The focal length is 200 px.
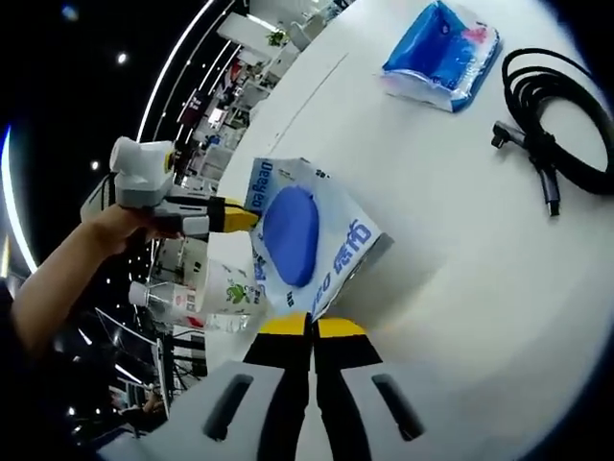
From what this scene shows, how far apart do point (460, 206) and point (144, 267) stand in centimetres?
646.5

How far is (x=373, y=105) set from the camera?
183 mm

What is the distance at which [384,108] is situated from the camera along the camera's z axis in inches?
6.67

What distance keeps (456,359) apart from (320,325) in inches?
3.10

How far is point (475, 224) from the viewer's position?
0.085 metres

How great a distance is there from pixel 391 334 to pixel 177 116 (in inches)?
240.45

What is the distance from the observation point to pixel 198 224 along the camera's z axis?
0.198 metres

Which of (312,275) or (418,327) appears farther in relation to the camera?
(312,275)

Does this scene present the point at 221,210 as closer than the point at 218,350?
Yes

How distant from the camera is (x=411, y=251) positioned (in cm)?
11.5

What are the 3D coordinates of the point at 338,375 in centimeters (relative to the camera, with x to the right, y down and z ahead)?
(1.0, 5.5, 6.0)

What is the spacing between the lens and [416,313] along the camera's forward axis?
0.322 ft

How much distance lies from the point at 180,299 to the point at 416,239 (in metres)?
0.272

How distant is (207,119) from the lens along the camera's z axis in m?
2.491

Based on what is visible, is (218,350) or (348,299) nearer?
(348,299)

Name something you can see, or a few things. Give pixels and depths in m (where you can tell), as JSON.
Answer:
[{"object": "printed paper cup", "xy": [224, 282], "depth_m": 0.204}, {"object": "plastic bottle", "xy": [168, 298], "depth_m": 0.208}, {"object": "blue tissue packet", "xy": [439, 56]}, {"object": "coiled black cable", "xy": [556, 125]}]

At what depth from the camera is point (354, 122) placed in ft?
0.662

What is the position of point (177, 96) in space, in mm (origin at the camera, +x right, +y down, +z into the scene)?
(-3432, -3360, 3566)
